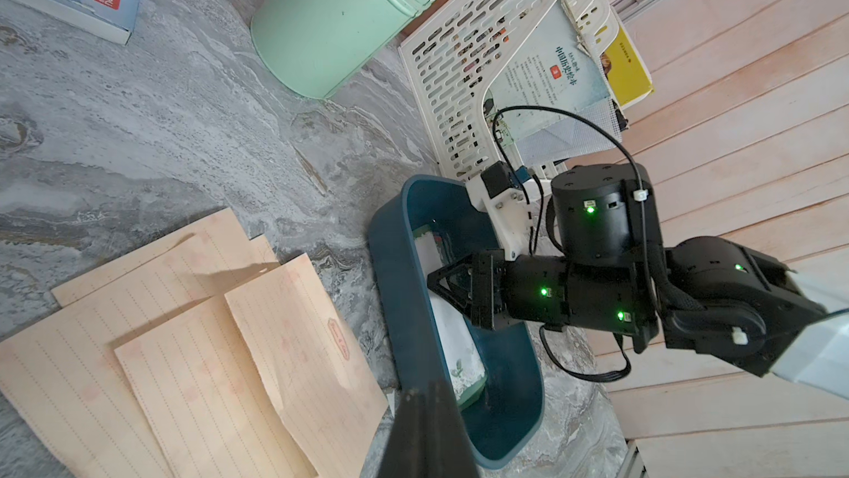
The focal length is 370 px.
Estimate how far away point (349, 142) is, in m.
0.409
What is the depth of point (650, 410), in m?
0.679
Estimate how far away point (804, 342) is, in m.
0.231
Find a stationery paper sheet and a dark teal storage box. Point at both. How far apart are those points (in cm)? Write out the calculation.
Stationery paper sheet: pixel (319, 381), depth ≈ 25.4 cm
Dark teal storage box: pixel (504, 418), depth ≈ 36.7 cm
Offset across the image ≈ 17.4 cm
Depth offset = 36.7 − 25.4 = 11.3 cm
Total distance = √(offset across the image² + depth offset²) = √(17.4² + 11.3²) = 20.7 cm
